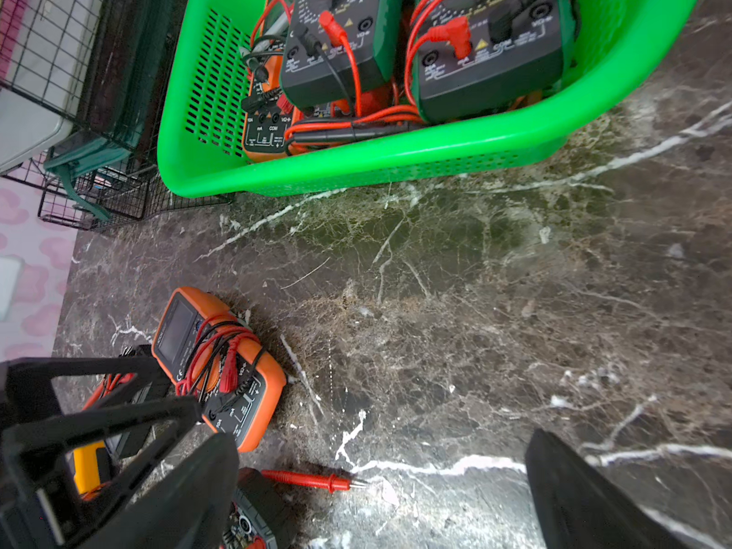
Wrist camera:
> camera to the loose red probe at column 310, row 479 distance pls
About 10.1in.
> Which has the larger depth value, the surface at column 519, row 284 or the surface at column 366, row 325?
I think the surface at column 366, row 325.
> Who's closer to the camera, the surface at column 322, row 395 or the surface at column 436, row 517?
The surface at column 436, row 517 is closer to the camera.
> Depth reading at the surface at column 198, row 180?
I'd estimate 9.9in.
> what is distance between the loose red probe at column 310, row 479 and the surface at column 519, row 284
Straight line: 8.6in.
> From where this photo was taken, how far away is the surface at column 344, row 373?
That's 10.6in.
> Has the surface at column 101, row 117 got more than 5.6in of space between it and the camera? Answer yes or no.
yes
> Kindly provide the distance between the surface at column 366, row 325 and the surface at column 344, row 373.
Just about 1.7in.
